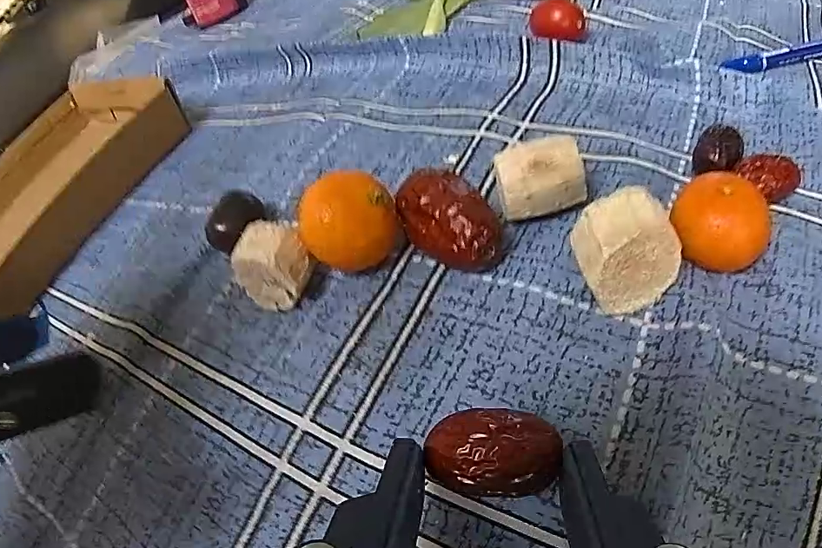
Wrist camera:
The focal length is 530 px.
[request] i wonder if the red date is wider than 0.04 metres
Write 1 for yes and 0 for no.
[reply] 0
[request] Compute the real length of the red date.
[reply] 0.032 metres
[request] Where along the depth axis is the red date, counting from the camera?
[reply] 0.115 metres
